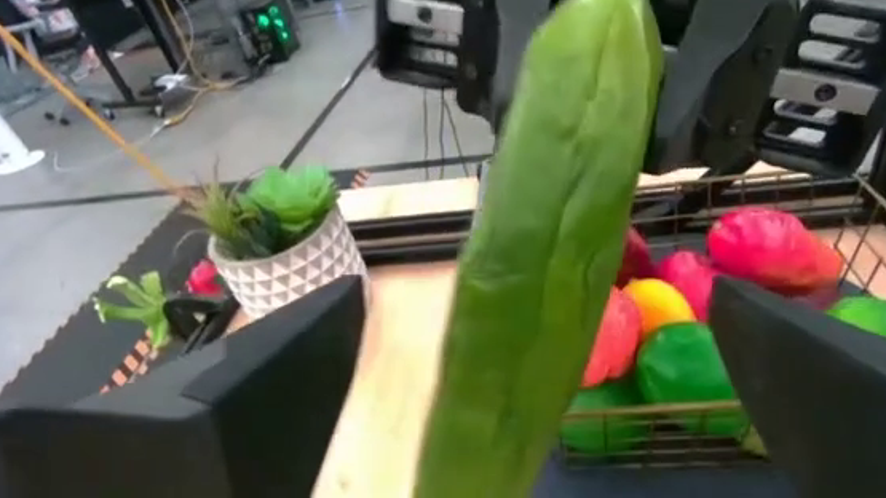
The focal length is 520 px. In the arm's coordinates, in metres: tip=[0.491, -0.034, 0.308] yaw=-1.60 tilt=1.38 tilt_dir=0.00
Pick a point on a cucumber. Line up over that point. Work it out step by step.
Cucumber: pixel (540, 256)
Where the gripper would land: (534, 305)
Offset right in the picture ≈ 0.003 m
Offset up in the picture ≈ 0.000 m
Picture right, in the arm's axes = (cos(yaw), sin(yaw)) = (cos(-1.60), sin(-1.60)) = (-0.029, -1.000)
Picture up, in the arm's axes = (-sin(yaw), cos(yaw)) = (1.000, -0.029)
Move = offset right × picture right + offset up × picture up = 0.003 × (-0.029, -1.000) + 0.000 × (1.000, -0.029) = (0.000, -0.003) m
Goal = tip + move = (0.491, -0.034) + (0.000, -0.003) = (0.491, -0.037) m
Distance to move = √(0.000² + (-0.003)²) = 0.003 m
Lined up to begin with (within 0.02 m)? 0.003 < 0.02, so yes
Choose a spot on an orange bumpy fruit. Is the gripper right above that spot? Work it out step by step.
Orange bumpy fruit: pixel (661, 300)
Where the gripper would land: (534, 305)
Offset right in the picture ≈ 0.085 m
Offset up in the picture ≈ 0.200 m
Picture right, in the arm's axes = (cos(yaw), sin(yaw)) = (cos(-1.60), sin(-1.60)) = (-0.029, -1.000)
Picture up, in the arm's axes = (-sin(yaw), cos(yaw)) = (1.000, -0.029)
Move = offset right × picture right + offset up × picture up = 0.085 × (-0.029, -1.000) + 0.200 × (1.000, -0.029) = (0.198, -0.091) m
Goal = tip + move = (0.491, -0.034) + (0.198, -0.091) = (0.689, -0.125) m
Distance to move = √(0.198² + (-0.091)²) = 0.218 m
Lined up (within 0.02 m)? 0.218 ≥ 0.02, so no
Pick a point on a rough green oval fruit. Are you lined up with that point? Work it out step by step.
Rough green oval fruit: pixel (597, 434)
Where the gripper would land: (534, 305)
Offset right in the picture ≈ 0.024 m
Offset up in the picture ≈ 0.128 m (measured parallel to the ground, though from here the point appears below the landing spot)
Picture right, in the arm's axes = (cos(yaw), sin(yaw)) = (cos(-1.60), sin(-1.60)) = (-0.029, -1.000)
Picture up, in the arm's axes = (-sin(yaw), cos(yaw)) = (1.000, -0.029)
Move = offset right × picture right + offset up × picture up = 0.024 × (-0.029, -1.000) + 0.128 × (1.000, -0.029) = (0.127, -0.028) m
Goal = tip + move = (0.491, -0.034) + (0.127, -0.028) = (0.618, -0.062) m
Distance to move = √(0.127² + (-0.028)²) = 0.130 m
Lined up (within 0.02 m)? 0.130 ≥ 0.02, so no
